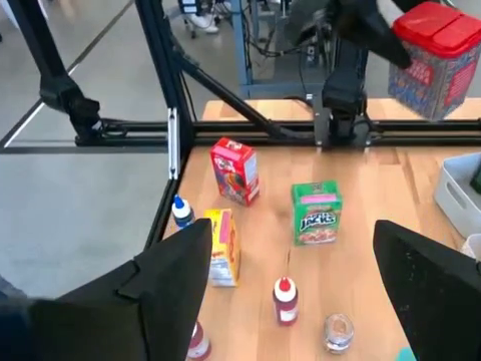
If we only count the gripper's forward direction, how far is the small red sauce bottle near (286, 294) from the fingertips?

24.5 cm.

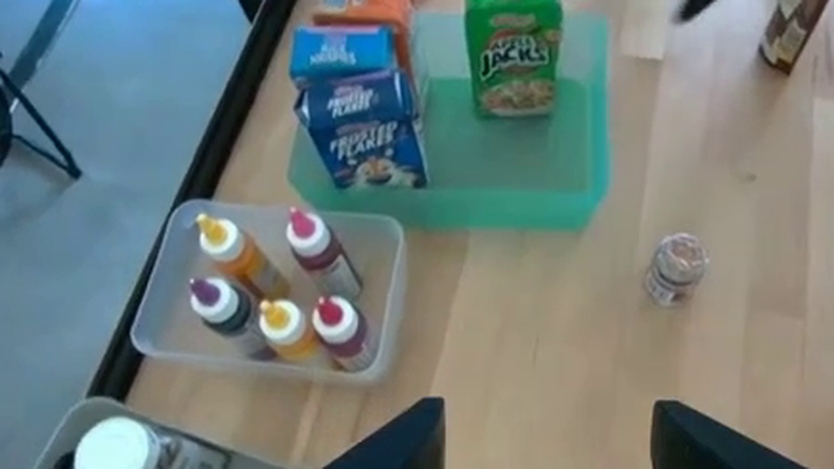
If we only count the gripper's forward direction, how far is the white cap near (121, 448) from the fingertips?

22.3 cm.

